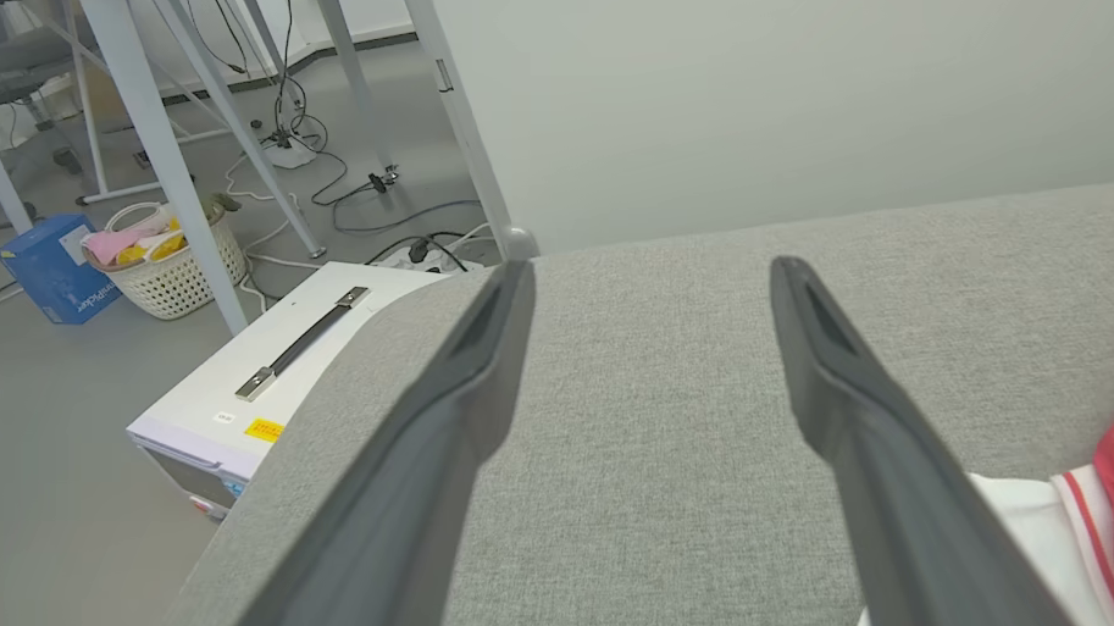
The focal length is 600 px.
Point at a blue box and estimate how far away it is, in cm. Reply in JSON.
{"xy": [67, 286], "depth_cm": 123.0}
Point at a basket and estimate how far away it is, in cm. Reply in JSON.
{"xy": [165, 286], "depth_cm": 114.9}
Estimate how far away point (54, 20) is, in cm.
179.3
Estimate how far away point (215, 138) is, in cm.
222.2
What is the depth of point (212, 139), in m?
2.229
